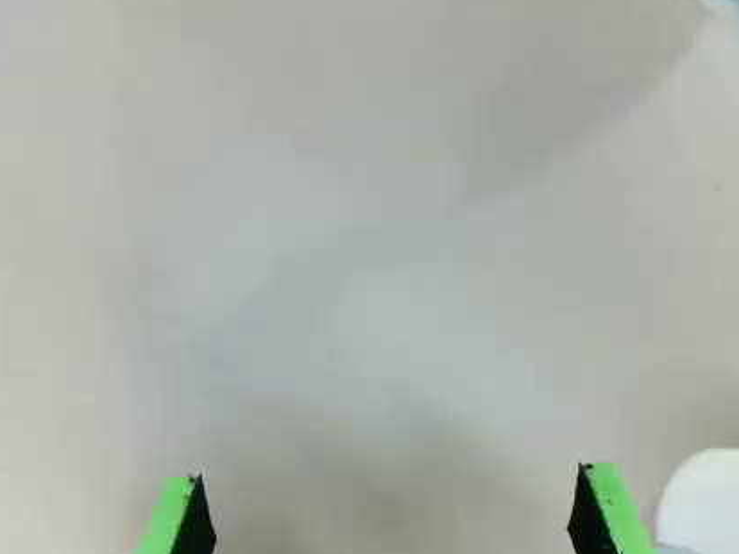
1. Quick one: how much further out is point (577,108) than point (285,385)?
Roughly 1.5 inches.
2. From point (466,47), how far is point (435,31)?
Roughly 0.6 inches.
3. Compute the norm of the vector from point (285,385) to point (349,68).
Roughly 5.3 inches.
